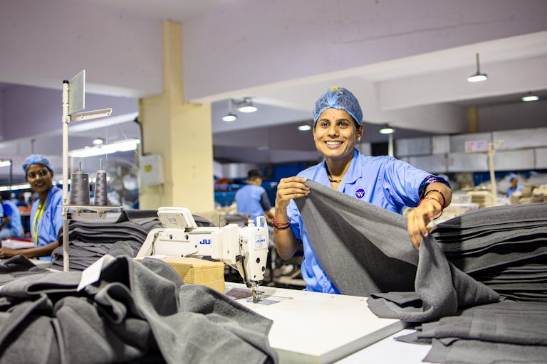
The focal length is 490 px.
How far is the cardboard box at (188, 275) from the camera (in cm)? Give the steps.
Edge pixels: (158, 259), (224, 277)
Actual size ≈ 23.9 cm
Size in pixels = √((224 − 158)² + (277 − 259)²) = 68 px
Distance = focal length × actual size ÷ size in pixels = 490 × 23.9 ÷ 68 = 172.2 cm
